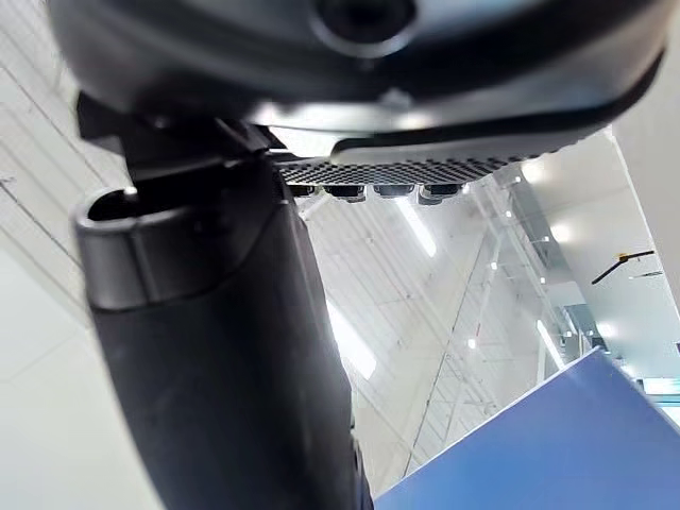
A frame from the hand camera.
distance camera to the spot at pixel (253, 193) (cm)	5.7
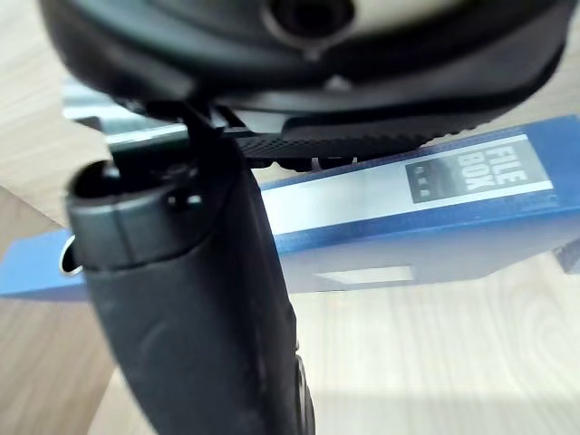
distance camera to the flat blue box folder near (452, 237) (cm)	9.9
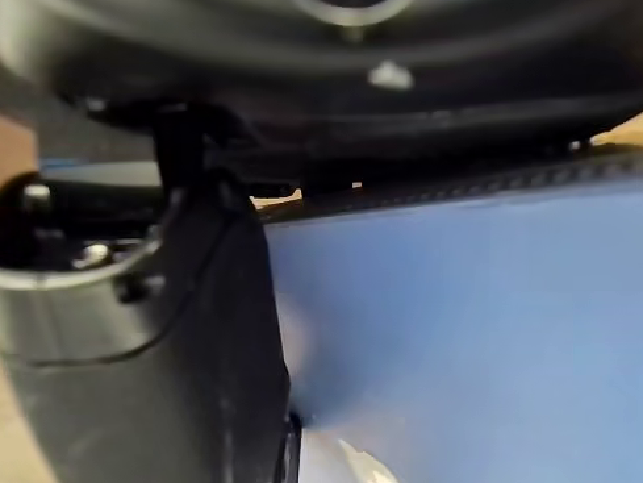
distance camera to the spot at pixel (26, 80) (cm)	5.0
